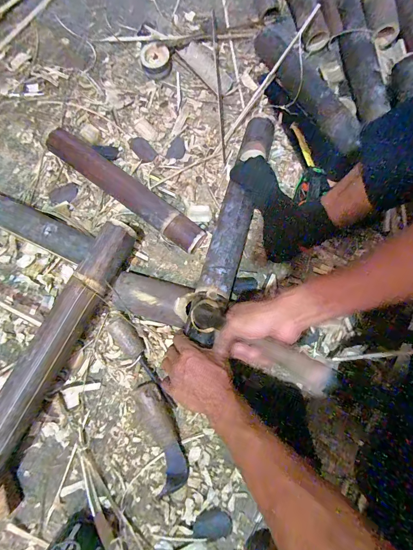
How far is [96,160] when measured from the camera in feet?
1.936

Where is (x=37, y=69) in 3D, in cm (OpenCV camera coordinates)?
(-41.3, -50.3, 67.5)

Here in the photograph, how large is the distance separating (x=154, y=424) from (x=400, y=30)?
1047 millimetres

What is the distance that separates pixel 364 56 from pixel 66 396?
1.027 metres

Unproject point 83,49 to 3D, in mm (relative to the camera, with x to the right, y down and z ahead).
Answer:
(-312, -571, 699)

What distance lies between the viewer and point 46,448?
53.1 centimetres

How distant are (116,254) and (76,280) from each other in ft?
0.281

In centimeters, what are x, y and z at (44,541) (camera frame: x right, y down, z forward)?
(-27.9, 45.9, 49.9)

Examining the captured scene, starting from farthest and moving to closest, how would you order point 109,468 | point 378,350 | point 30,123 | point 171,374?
point 30,123
point 109,468
point 171,374
point 378,350

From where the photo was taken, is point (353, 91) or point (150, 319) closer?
point (150, 319)

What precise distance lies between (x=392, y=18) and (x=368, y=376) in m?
0.839

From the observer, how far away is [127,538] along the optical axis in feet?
1.673

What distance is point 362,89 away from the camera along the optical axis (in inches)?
27.45

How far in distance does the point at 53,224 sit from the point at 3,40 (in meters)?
0.553

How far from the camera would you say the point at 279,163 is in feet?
2.203

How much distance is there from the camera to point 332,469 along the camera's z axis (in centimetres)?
31.5

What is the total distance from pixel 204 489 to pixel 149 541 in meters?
0.124

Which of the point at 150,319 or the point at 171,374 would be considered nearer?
the point at 171,374

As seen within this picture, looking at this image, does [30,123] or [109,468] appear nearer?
[109,468]

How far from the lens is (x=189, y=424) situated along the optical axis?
55.1cm

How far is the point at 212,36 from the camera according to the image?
0.700 metres

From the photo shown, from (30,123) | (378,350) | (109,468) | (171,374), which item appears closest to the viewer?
(378,350)

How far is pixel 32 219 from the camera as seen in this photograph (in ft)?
1.762
